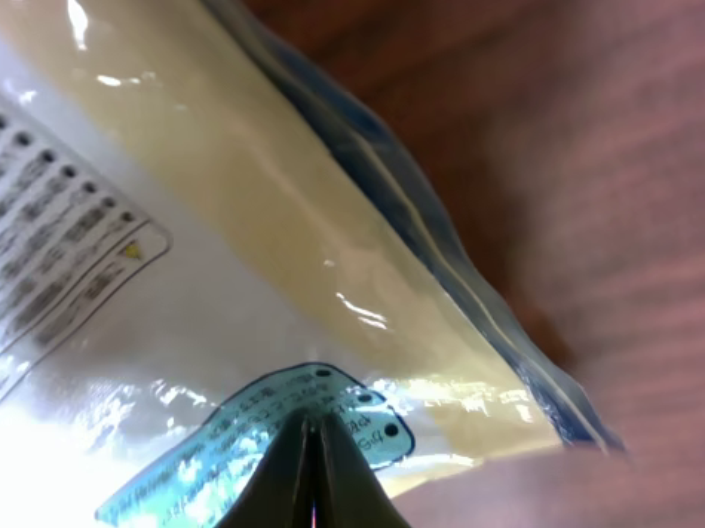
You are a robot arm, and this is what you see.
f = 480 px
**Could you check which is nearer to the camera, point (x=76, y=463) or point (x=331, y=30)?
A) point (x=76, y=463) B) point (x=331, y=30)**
B)

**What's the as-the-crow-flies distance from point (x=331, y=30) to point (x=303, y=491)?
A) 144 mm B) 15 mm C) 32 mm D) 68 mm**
D)

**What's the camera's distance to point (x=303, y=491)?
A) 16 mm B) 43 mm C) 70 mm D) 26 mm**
C)

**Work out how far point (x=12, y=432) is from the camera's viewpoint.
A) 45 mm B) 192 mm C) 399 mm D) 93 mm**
D)

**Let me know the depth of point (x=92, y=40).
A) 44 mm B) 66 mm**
B)

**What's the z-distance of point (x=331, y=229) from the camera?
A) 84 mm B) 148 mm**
A)

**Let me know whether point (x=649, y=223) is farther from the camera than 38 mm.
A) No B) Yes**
B)

